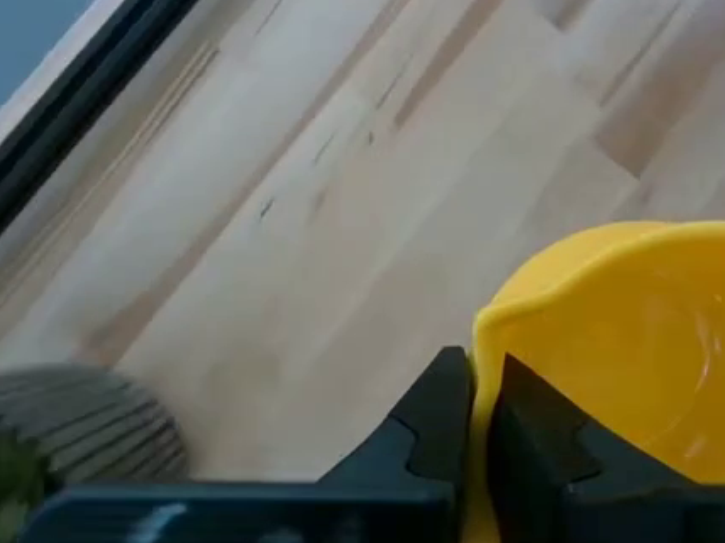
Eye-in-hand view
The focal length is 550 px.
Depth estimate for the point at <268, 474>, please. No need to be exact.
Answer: 32 cm.
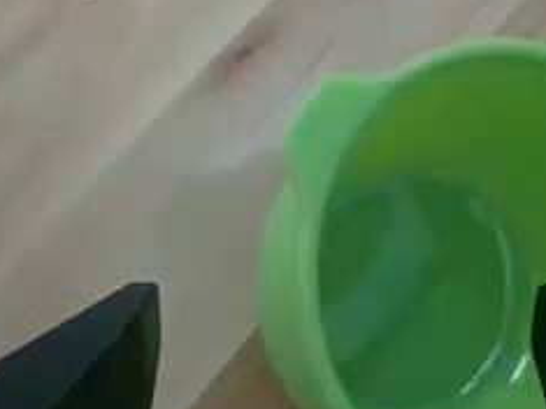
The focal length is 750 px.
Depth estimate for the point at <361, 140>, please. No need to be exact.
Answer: 12 cm.
